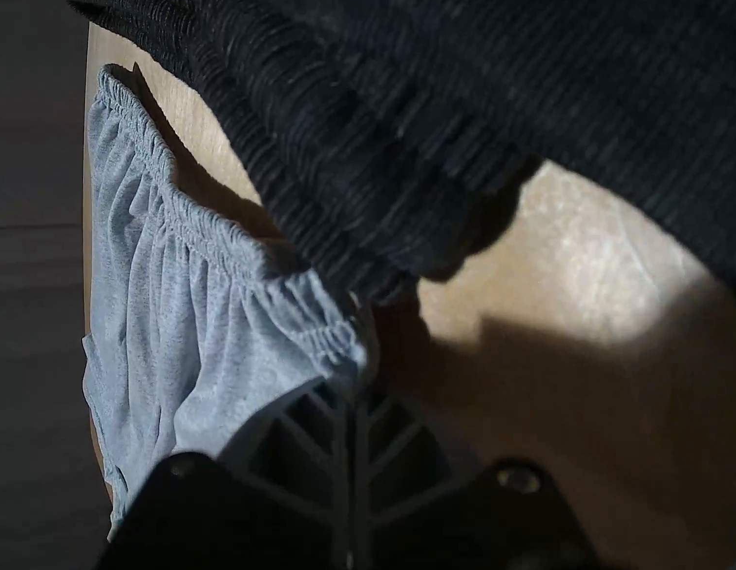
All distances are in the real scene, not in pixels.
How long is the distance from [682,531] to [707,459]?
0.014m

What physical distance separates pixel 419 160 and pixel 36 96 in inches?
38.21

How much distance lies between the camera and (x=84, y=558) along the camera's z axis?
1.495 meters

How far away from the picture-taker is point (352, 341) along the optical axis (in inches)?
4.35

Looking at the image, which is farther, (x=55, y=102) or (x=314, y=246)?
(x=55, y=102)

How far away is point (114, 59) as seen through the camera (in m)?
0.284

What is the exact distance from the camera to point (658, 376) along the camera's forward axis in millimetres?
71

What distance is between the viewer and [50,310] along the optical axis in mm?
992

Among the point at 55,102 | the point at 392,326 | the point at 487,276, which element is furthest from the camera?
the point at 55,102

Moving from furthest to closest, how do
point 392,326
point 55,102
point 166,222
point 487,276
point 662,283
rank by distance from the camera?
1. point 55,102
2. point 166,222
3. point 392,326
4. point 487,276
5. point 662,283

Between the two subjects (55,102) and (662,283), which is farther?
(55,102)

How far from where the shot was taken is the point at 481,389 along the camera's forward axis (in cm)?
9.8

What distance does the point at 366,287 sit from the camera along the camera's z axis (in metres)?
0.087

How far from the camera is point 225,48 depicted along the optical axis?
0.104m

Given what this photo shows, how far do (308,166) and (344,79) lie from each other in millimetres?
16

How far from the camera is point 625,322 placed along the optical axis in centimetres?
7.4

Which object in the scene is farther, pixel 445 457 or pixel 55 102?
pixel 55 102

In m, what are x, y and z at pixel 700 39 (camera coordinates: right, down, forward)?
(0.036, -0.026, 0.045)

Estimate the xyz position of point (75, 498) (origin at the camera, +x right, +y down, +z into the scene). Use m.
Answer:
(-0.862, 0.645, 1.317)

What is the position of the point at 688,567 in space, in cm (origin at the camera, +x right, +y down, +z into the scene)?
(5.2, 4.6, 6.9)

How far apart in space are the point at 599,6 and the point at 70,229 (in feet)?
3.594
